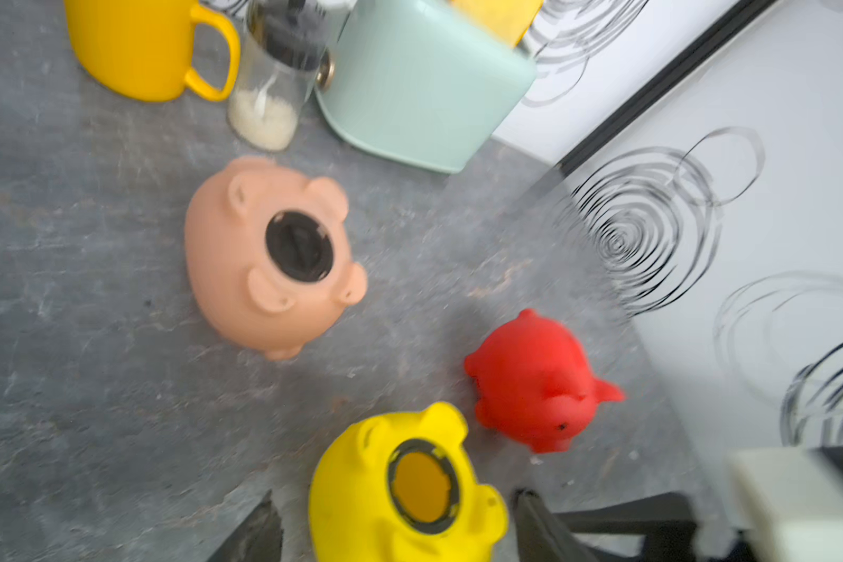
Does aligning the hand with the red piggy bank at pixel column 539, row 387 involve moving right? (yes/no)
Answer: Yes
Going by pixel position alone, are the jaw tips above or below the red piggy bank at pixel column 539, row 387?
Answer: Below
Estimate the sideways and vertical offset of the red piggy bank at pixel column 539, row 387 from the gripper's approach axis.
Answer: 12.0 cm right; 10.1 cm down
